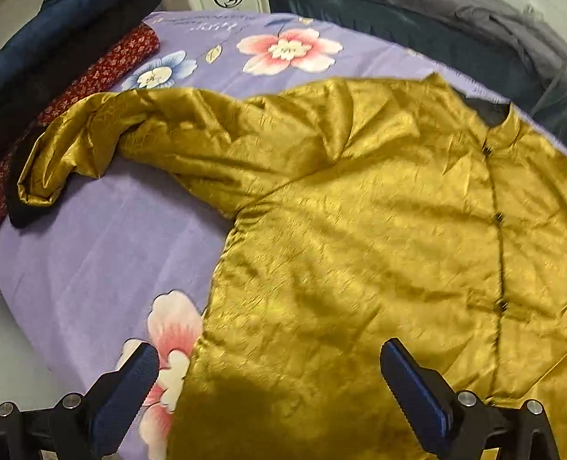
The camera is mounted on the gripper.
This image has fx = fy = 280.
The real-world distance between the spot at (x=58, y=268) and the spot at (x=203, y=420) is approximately 26 centimetres.
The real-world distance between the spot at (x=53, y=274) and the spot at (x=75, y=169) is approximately 14 centimetres.
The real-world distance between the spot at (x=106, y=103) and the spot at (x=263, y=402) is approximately 36 centimetres.
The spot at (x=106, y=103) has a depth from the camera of 26 centimetres.
